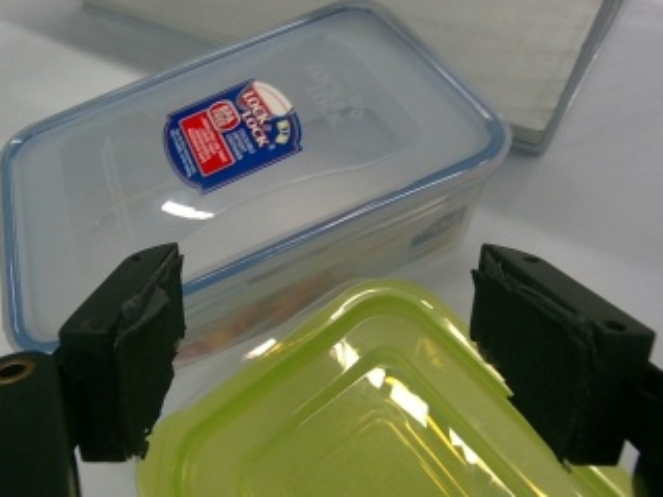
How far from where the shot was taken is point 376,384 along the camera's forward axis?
0.192 metres

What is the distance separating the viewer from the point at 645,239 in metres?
0.226

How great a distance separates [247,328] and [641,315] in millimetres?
173

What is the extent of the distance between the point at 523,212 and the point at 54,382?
0.229m

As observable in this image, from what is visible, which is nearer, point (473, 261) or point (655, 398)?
point (655, 398)

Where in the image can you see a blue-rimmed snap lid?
[255,195]

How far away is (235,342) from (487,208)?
146mm

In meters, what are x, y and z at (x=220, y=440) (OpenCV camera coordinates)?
(-0.046, 0.079, 0.181)

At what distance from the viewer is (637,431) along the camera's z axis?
73 mm

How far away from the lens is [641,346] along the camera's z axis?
7.1cm

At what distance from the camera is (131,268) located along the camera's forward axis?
84 millimetres

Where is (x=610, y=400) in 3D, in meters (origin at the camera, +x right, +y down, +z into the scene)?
(0.043, 0.023, 0.073)

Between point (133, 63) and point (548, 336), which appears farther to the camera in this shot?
point (133, 63)

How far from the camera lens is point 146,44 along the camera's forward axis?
0.341 metres

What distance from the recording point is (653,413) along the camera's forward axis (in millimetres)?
70

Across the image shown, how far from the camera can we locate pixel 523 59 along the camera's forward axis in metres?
0.279
